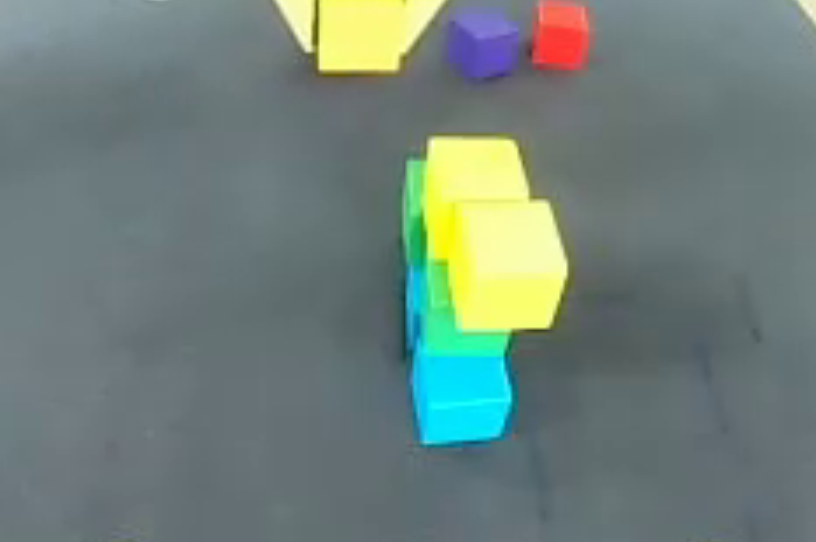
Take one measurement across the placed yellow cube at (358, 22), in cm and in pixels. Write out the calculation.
Actual size: about 3.4 cm
Opposite edges: (316, 22), (408, 22)
Size in the image = 408 - 316 = 92 px
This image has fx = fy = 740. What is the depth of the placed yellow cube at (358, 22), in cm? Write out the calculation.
Depth = focal length * actual size / size in the image = 740 * 3.4 / 92 = 27.3 cm
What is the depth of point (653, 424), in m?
0.286
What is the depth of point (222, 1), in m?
0.462
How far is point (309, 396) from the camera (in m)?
0.283
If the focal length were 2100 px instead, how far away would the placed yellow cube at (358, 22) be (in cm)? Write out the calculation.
Depth = focal length * actual size / size in the image = 2100 * 3.4 / 92 = 77.6 cm
